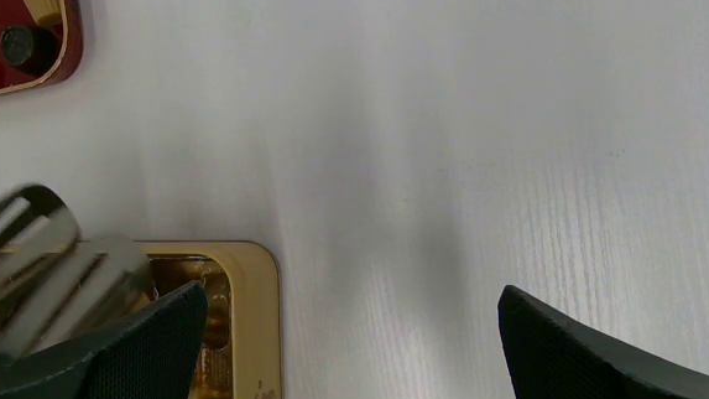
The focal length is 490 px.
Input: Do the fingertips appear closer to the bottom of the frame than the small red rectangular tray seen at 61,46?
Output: yes
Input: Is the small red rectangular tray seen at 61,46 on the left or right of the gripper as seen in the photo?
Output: left
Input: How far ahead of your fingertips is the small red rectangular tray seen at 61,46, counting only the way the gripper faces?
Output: approximately 18.8 cm
